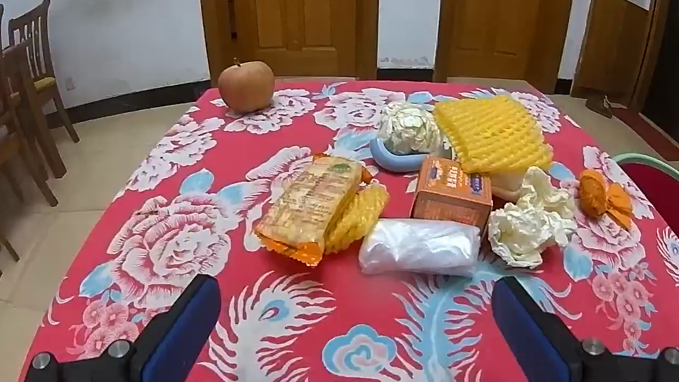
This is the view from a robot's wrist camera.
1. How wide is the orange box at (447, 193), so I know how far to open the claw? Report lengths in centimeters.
The span of the orange box at (447, 193) from edge to edge is 4.7 centimeters.
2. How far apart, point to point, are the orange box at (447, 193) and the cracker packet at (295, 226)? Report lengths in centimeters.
The vector from the orange box at (447, 193) to the cracker packet at (295, 226) has a length of 9.3 centimeters.
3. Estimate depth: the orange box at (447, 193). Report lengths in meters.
From where the picture was taken, the orange box at (447, 193) is about 0.195 meters away.
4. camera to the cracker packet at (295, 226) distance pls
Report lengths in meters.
The range from the camera to the cracker packet at (295, 226) is 0.189 meters.
